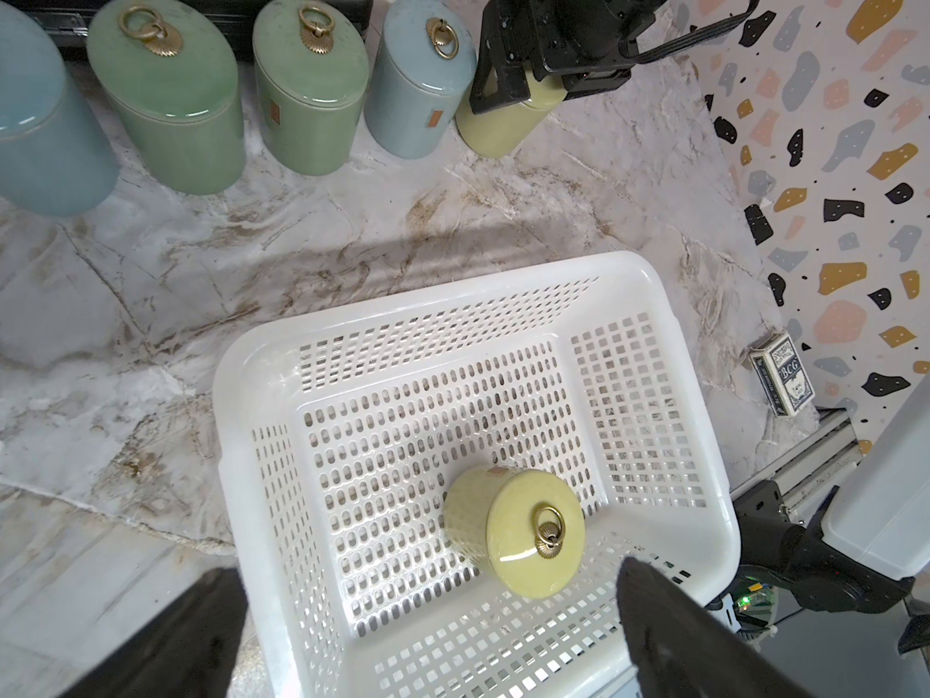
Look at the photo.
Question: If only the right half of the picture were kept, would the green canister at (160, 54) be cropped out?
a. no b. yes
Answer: b. yes

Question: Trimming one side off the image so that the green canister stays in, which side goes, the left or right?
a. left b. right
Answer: b. right

